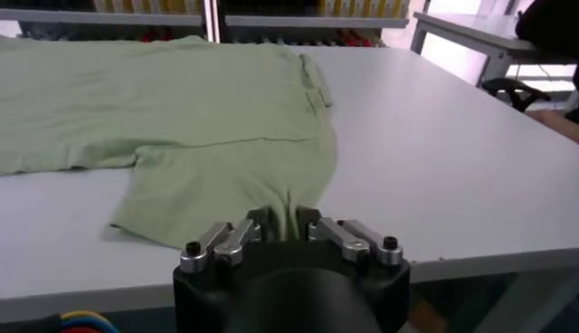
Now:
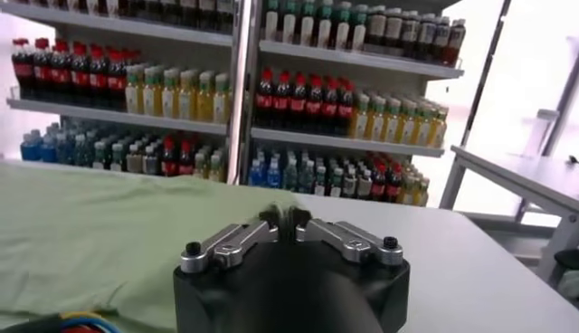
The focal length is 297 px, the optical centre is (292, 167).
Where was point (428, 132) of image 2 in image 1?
[393, 3]
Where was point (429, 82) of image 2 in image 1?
out of view
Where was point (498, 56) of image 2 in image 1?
out of view
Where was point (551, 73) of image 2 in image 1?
out of view
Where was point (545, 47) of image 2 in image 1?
out of view
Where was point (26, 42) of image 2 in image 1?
out of view
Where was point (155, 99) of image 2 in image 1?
out of view
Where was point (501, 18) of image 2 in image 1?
out of view
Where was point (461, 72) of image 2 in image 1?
out of view
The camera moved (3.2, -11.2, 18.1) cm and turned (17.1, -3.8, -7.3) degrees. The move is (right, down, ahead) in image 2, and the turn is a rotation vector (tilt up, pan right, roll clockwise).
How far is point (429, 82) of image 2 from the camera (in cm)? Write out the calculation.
In image 1: out of view, so can't triangulate
Depth by eye ~ 157.0 cm
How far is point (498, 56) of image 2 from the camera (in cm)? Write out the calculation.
In image 1: out of view, so can't triangulate
Depth by eye ~ 173.8 cm
